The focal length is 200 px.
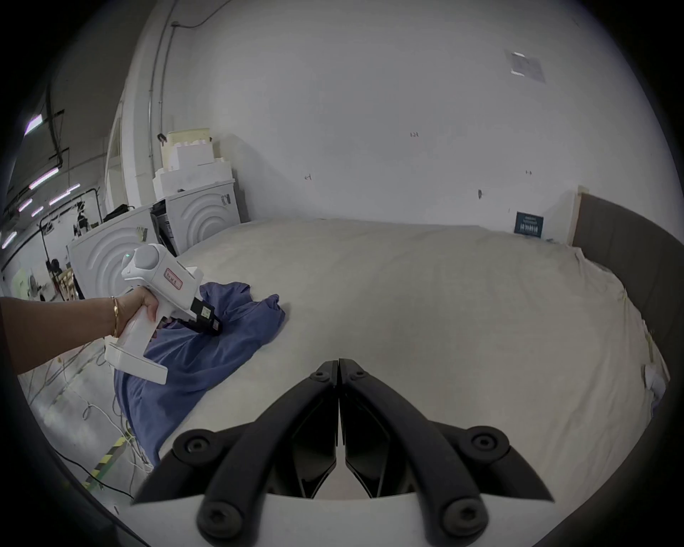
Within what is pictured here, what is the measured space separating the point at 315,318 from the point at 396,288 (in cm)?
19.4

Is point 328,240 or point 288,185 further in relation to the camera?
point 288,185

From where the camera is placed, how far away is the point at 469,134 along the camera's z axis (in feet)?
2.269

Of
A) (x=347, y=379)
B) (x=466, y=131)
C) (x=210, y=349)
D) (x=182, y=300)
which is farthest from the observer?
(x=466, y=131)

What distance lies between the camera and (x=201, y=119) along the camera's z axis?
1.237 meters

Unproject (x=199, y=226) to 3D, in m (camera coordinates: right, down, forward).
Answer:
(-0.922, -0.309, 1.073)

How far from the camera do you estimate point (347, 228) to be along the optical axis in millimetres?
926

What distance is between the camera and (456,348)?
28.4cm

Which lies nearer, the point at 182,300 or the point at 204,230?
the point at 182,300

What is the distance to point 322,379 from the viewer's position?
0.083 m

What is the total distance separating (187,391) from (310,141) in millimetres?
1274

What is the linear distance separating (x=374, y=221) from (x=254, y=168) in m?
0.995

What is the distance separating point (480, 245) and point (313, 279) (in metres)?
0.607

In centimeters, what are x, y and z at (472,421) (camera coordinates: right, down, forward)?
(16.5, 18.8, 17.7)

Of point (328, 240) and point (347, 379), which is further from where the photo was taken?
point (328, 240)

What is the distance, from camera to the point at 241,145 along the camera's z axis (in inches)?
48.18

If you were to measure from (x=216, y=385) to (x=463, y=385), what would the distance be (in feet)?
1.240

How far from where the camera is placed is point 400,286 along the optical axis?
1.494 ft

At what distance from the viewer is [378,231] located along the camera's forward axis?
0.841 metres

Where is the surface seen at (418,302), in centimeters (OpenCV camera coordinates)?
(15.6, 5.8, 39.8)

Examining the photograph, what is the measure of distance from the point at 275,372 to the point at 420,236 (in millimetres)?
699

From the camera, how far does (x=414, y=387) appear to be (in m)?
0.241

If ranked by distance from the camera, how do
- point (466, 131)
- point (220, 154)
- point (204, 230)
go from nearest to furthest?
point (466, 131) < point (204, 230) < point (220, 154)
